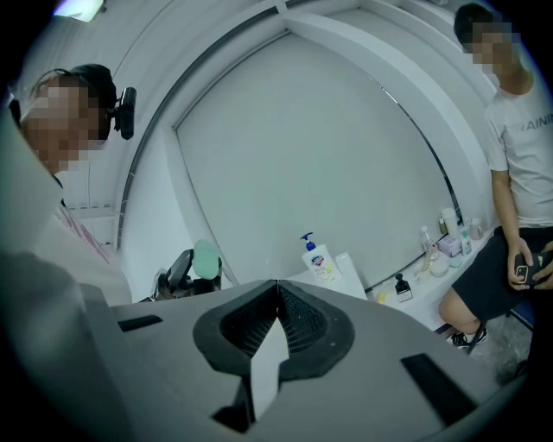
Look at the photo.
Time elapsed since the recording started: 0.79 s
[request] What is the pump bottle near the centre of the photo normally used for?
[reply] Dispensing liquid soap
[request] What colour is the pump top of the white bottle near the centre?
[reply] Blue
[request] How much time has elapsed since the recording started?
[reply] The elapsed time since the recording started is 0.79 s.
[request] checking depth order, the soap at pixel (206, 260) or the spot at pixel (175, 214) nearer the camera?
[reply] The soap at pixel (206, 260).
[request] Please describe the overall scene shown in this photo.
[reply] A wide-angle view shows a pale room with a large light-coloured panel in the background and a grey device in the foreground. Several bottles and small containers stand on a white surface. One person wearing head-mounted equipment is on the left, and another person in a white T-shirt and dark shorts is on the right.
